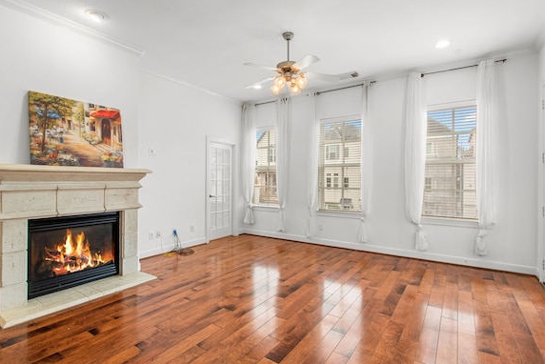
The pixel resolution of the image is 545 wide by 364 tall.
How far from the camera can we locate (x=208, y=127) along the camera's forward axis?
19.8 ft

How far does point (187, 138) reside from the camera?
558cm

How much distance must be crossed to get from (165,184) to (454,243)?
4871 mm

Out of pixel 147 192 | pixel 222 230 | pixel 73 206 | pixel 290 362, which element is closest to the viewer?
pixel 290 362

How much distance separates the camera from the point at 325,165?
19.8ft

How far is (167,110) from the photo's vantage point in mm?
5175

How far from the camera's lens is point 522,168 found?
14.0 ft

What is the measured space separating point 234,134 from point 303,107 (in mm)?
1715

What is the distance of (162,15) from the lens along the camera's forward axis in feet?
10.6

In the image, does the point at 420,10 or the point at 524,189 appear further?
the point at 524,189

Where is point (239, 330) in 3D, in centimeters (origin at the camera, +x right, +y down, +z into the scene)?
(-29, 131, 260)

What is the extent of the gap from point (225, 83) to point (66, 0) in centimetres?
291

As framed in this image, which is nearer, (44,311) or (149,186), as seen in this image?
(44,311)

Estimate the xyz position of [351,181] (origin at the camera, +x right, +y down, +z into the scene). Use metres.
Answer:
(1.52, -0.01, 5.75)

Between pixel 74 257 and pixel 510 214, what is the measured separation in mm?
5911

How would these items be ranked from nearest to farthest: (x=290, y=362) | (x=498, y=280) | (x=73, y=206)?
(x=290, y=362)
(x=73, y=206)
(x=498, y=280)

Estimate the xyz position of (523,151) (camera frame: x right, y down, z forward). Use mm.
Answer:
(3545, -442, 4240)

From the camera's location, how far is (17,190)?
9.36 ft

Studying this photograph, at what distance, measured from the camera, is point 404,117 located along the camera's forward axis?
5.08 m

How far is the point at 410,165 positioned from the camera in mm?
4927

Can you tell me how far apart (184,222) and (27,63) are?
11.0 feet

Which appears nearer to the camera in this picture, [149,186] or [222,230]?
[149,186]

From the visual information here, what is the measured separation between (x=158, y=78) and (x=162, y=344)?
4.22 metres
